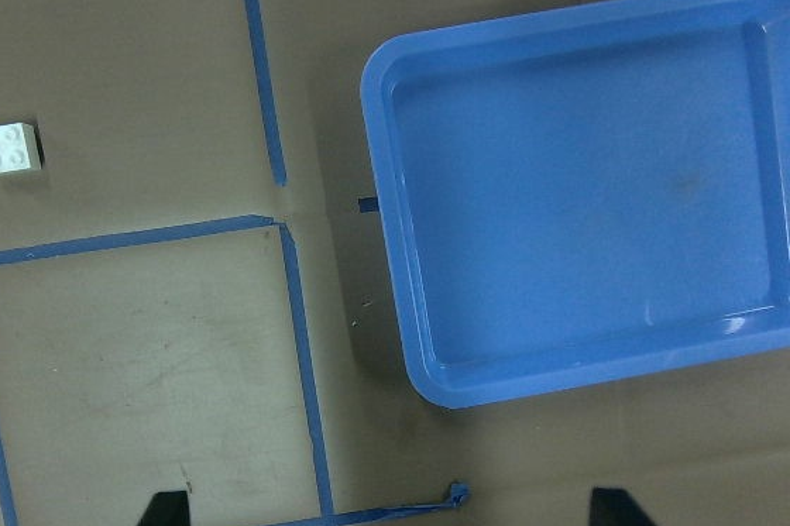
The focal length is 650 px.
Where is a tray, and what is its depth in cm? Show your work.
Location: (586, 191)
Edge pixels: (570, 9), (631, 376)
Size in pixels = sqrt((631 - 570)^2 + (376 - 9)^2) = 372 px
True size: about 26.7 cm
Depth = focal length * true size / size in pixels = 650 * 26.7 / 372 = 46.7 cm
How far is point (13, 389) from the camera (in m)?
0.491
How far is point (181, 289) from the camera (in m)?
0.489
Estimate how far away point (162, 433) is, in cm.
49.9
